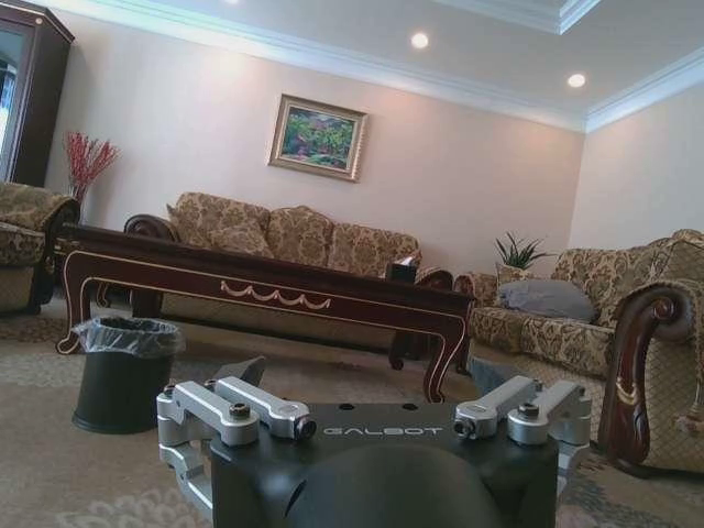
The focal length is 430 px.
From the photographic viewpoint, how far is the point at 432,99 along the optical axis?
402.9 cm

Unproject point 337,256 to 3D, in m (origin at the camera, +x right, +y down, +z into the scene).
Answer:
(-0.078, -0.080, 3.568)

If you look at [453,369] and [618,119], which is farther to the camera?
[618,119]

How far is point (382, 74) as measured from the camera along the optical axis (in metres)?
3.959

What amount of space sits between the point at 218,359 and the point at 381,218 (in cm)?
232.7

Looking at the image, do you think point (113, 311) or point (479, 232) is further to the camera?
point (479, 232)

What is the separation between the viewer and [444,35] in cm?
341.7

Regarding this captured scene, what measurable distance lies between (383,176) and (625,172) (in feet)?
6.747

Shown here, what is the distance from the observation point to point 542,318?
79.84 inches

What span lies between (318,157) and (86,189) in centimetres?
194.7

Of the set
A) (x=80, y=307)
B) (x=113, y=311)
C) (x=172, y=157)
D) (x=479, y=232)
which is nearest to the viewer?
(x=80, y=307)

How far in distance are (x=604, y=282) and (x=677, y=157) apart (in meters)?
1.475

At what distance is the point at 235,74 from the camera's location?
3783mm

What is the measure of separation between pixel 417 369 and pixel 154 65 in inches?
130.83

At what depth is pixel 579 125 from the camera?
4234mm

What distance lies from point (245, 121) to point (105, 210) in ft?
4.675

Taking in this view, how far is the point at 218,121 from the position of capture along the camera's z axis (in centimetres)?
376.8

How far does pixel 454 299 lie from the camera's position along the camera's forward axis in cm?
188.0

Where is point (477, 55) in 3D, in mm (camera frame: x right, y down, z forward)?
(1109, -1783, 3618)

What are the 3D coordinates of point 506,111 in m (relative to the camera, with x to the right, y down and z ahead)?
(1.539, -1.491, 4.128)

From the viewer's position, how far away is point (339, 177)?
3909 millimetres

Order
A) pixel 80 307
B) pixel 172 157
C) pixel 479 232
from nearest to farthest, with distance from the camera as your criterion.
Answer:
1. pixel 80 307
2. pixel 172 157
3. pixel 479 232

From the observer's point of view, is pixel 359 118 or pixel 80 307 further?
pixel 359 118
